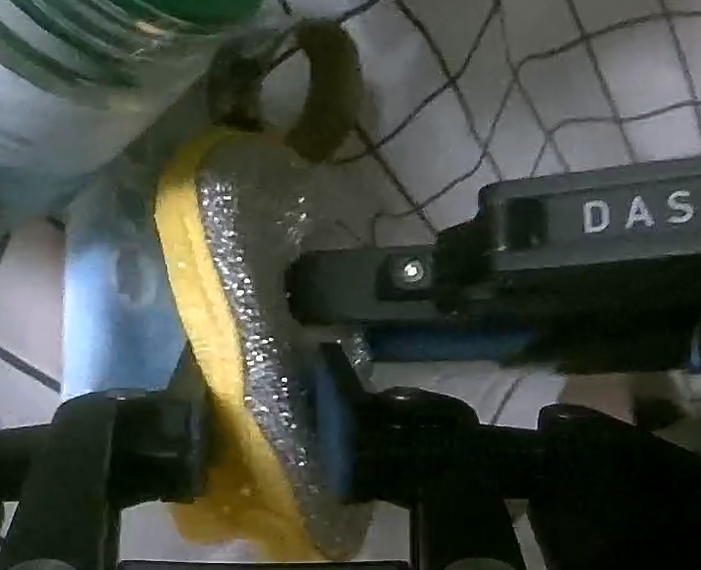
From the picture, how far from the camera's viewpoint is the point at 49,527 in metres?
0.07

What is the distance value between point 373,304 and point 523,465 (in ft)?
0.19

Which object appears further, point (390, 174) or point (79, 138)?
point (390, 174)

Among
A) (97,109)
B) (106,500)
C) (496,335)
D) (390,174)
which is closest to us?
(106,500)

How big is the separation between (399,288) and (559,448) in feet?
0.19

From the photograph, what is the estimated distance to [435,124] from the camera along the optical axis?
277mm

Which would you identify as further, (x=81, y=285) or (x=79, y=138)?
(x=81, y=285)

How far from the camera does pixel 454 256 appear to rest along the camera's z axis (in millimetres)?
137

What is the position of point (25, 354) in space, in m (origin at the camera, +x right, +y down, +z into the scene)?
(-0.072, 0.017, 0.156)

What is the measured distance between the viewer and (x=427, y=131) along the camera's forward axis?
0.28 m

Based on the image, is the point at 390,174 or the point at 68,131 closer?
the point at 68,131

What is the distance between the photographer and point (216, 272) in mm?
130

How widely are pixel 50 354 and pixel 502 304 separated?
101 millimetres

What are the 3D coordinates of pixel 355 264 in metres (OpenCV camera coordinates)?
(0.001, -0.004, 0.145)

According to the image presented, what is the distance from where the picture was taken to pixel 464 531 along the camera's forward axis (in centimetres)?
7.3

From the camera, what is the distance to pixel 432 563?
6.8 cm

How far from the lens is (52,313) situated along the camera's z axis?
16.6cm

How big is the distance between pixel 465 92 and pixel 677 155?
12.8 cm

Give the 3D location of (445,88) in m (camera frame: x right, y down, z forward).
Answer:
(0.036, -0.071, 0.268)

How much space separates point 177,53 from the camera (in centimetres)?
11.7

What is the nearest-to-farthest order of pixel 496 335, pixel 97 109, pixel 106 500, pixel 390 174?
pixel 106 500 → pixel 97 109 → pixel 496 335 → pixel 390 174

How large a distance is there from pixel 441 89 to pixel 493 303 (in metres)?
0.15
